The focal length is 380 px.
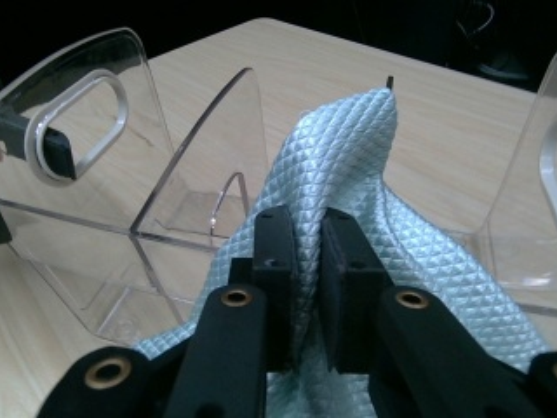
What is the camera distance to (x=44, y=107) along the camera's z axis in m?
0.181

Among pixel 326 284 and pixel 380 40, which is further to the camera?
pixel 380 40

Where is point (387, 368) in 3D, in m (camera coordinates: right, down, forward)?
(0.018, 0.027, 0.065)

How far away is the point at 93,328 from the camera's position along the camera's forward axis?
0.235 meters

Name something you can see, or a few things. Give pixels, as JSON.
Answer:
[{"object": "cloth", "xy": [418, 279]}]

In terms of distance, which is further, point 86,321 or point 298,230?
point 86,321

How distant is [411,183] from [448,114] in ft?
0.414

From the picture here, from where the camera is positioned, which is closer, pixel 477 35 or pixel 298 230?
pixel 298 230

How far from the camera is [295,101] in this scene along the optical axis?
17.29 inches

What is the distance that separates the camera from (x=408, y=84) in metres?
0.455

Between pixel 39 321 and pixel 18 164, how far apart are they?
0.126 metres

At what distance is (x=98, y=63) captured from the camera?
215 millimetres

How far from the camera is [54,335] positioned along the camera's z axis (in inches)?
9.44

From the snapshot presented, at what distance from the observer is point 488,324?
3.54 inches

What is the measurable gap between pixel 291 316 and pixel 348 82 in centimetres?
43.7

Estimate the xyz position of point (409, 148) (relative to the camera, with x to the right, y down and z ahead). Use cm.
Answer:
(12.4, -5.7, 36.4)

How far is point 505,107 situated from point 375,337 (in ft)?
1.390

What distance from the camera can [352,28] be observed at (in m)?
1.532
